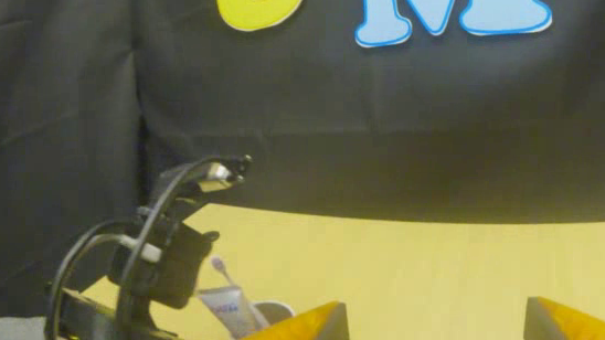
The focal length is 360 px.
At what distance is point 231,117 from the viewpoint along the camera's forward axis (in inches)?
34.92

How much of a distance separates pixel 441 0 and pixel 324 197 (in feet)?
1.725

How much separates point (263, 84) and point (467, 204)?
0.532 metres

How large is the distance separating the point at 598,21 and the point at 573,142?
23.9cm

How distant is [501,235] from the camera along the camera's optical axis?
0.533 meters

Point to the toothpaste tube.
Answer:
[224,309]

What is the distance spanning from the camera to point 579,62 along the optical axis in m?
0.395

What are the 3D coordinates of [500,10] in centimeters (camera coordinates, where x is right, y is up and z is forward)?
(29.0, 29.1, 43.9)

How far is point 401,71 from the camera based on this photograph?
59.3 centimetres

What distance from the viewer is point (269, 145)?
2.763 ft

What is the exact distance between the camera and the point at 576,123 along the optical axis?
0.435 metres

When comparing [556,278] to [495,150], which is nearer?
[556,278]

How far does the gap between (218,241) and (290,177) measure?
0.244m

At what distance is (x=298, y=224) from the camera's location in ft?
2.571

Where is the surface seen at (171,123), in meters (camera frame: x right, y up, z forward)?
(-0.422, 0.153, 1.054)

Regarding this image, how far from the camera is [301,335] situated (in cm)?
12.7

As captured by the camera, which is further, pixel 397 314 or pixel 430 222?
pixel 430 222

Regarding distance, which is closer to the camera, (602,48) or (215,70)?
(602,48)
